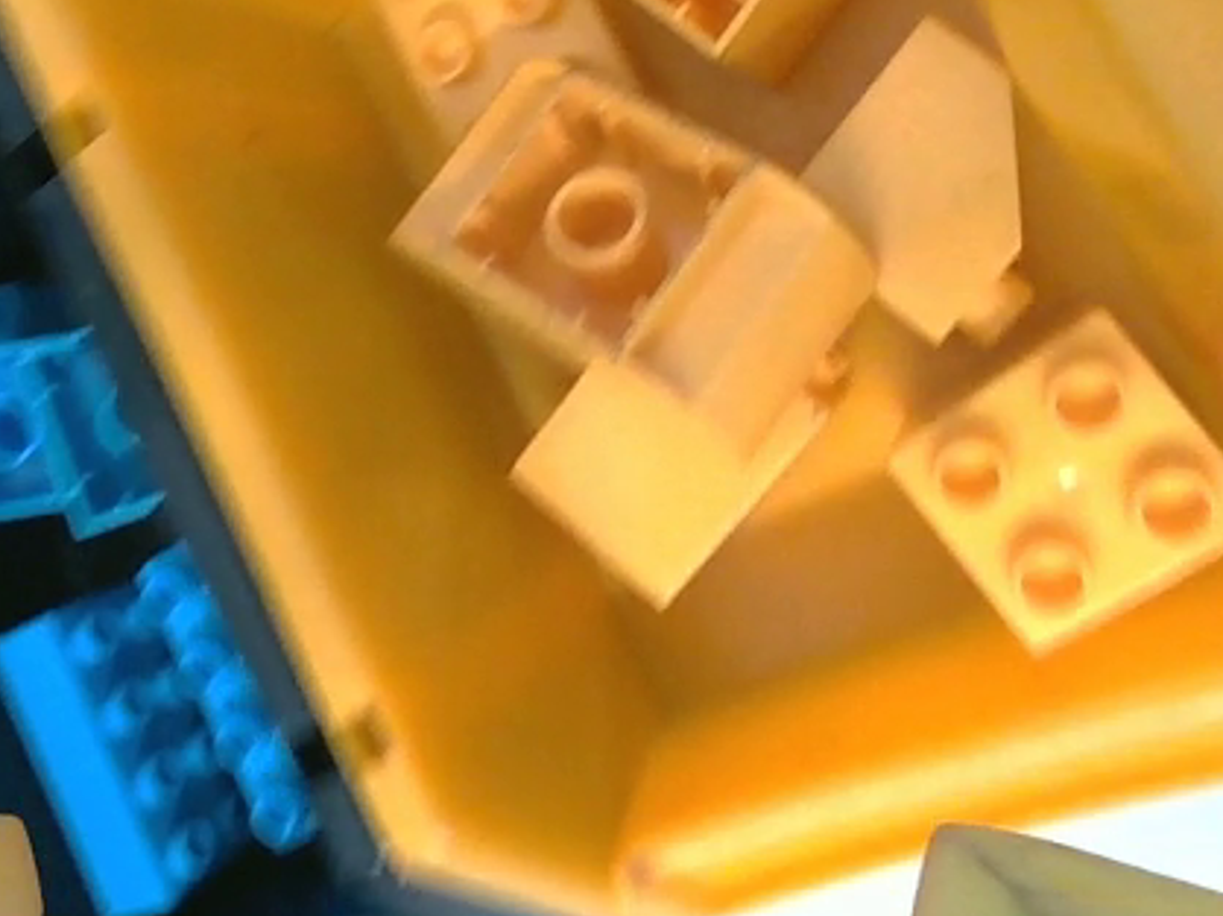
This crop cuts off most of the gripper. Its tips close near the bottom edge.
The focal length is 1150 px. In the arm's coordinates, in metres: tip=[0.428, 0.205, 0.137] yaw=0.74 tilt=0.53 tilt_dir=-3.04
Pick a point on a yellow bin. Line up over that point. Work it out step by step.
Yellow bin: at (563, 747)
Going straight down, the gripper lands at: (763, 567)
Gap right in the image ≈ -0.021 m
Gap up in the image ≈ -0.021 m
Image right, in the arm's axes = (cos(yaw), sin(yaw)) = (cos(0.74), sin(0.74)) = (0.738, 0.674)
Image up, in the arm's axes = (-sin(yaw), cos(yaw)) = (-0.674, 0.738)
Move = gap right × image right + gap up × image up = -0.021 × (0.738, 0.674) + (-0.021) × (-0.674, 0.738) = (-0.001, -0.030) m
New position = tip + move = (0.428, 0.205) + (-0.001, -0.030) = (0.427, 0.175) m
Length of the move = √((-0.001)² + (-0.030)²) = 0.030 m
Lined up already (within 0.02 m)? 0.030 ≥ 0.02, so no
